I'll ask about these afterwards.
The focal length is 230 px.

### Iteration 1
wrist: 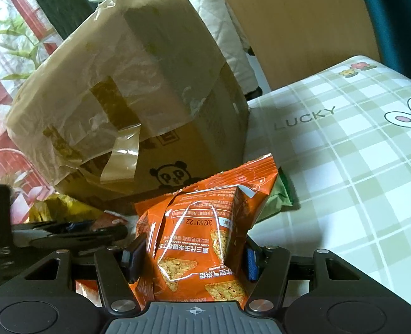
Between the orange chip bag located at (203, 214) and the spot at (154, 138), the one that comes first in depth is the orange chip bag located at (203, 214).
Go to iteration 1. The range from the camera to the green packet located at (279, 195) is 20.0 cm.

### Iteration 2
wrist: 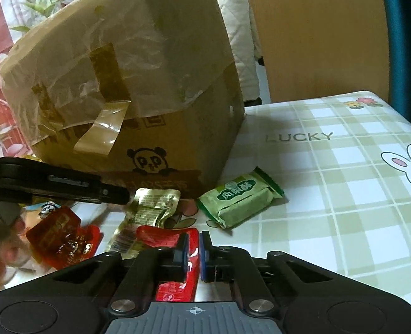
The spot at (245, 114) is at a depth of 38.3 cm.
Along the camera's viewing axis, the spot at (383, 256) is 12.6 cm out.
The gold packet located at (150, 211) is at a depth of 22.4 cm.
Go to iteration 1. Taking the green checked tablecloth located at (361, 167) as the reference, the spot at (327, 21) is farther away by 20.7 cm.
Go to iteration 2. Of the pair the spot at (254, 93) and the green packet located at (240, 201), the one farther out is the spot at (254, 93).
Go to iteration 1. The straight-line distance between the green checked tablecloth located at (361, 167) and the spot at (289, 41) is 41.7 cm.
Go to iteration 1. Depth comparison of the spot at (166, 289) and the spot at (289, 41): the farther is the spot at (289, 41).
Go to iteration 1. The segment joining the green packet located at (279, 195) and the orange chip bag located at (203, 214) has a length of 11.4 cm.
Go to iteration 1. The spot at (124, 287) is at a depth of 6.2 cm.
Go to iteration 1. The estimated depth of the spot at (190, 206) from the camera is 11.2 cm.
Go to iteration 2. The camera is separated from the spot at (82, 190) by 20.6 cm.
